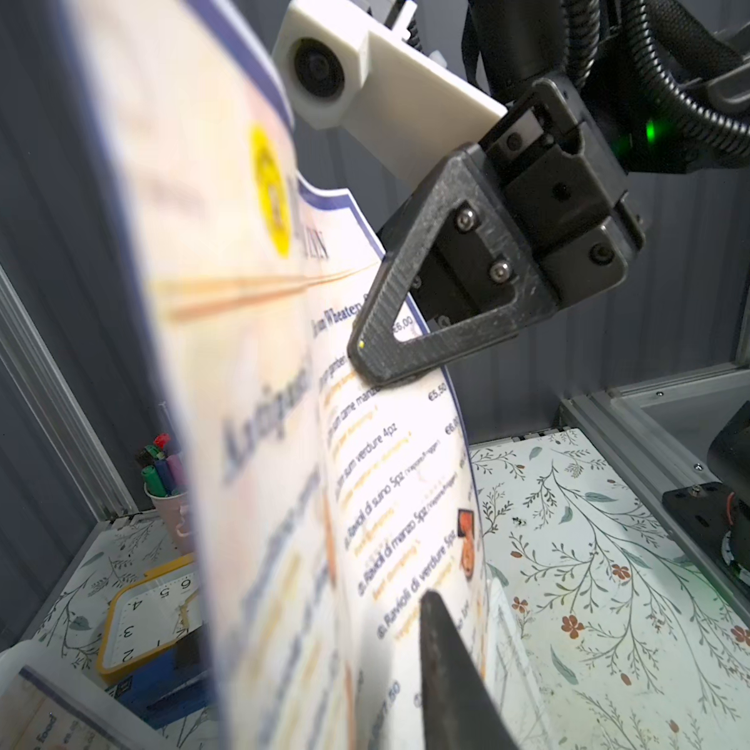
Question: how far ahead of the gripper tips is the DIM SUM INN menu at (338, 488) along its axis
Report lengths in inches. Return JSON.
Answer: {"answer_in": 0.7}

